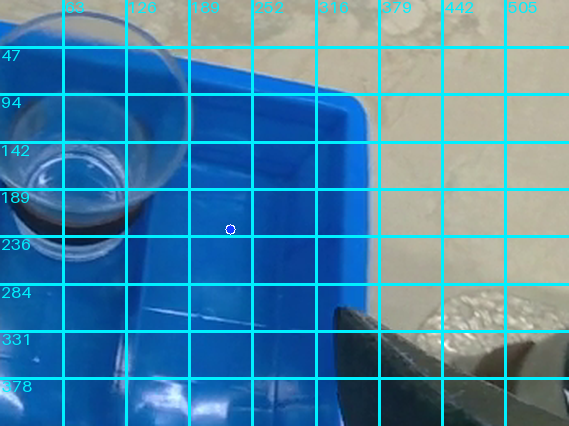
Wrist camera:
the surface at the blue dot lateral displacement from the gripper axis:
31 millimetres to the right.
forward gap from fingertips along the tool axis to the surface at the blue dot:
149 millimetres.
